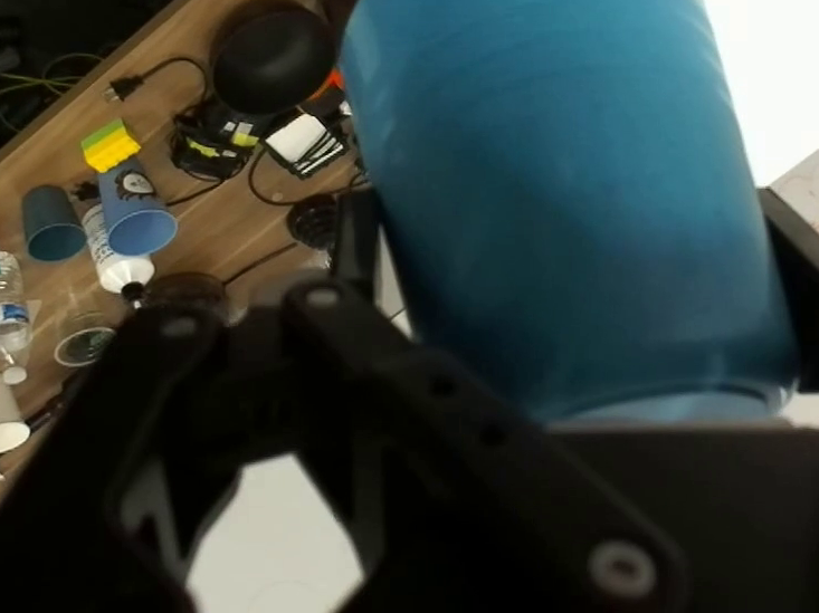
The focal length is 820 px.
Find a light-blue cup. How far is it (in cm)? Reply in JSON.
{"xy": [552, 142], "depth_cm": 13.0}
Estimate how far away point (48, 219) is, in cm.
94.1
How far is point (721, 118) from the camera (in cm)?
14.1
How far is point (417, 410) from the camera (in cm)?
8.6
